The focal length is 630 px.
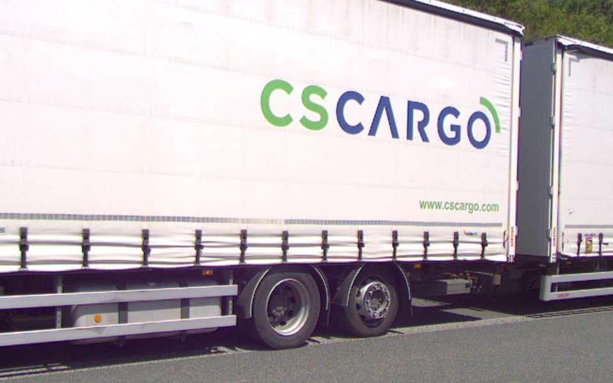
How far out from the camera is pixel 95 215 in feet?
17.8

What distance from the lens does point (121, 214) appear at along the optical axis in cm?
558

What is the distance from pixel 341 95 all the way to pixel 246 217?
1.78 m

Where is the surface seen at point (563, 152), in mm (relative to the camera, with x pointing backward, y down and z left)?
(-10588, -571, -3983)

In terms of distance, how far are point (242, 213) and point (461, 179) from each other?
3.38 meters

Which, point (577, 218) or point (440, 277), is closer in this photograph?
point (440, 277)

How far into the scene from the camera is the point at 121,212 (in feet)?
18.3

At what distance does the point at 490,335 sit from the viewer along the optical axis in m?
7.92

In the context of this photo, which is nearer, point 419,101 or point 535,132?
point 419,101

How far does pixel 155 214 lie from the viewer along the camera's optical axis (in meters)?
5.82

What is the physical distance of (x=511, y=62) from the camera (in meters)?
9.20

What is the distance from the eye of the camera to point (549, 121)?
9.77 metres

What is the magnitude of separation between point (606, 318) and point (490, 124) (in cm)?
329

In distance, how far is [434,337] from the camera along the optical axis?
753cm

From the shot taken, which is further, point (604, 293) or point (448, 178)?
point (604, 293)

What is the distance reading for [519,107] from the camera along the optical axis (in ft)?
30.5

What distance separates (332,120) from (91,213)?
2.93 meters

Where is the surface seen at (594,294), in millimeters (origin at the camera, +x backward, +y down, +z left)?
(-12253, 1813, -5179)

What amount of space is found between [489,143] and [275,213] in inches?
140

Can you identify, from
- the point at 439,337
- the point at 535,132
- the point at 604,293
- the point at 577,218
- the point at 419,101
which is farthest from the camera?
the point at 604,293

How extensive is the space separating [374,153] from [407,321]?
2307 mm

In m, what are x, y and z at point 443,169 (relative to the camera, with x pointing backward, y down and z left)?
(-8.31, -0.26, -1.70)

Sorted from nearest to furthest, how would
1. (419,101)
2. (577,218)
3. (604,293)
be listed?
(419,101)
(577,218)
(604,293)
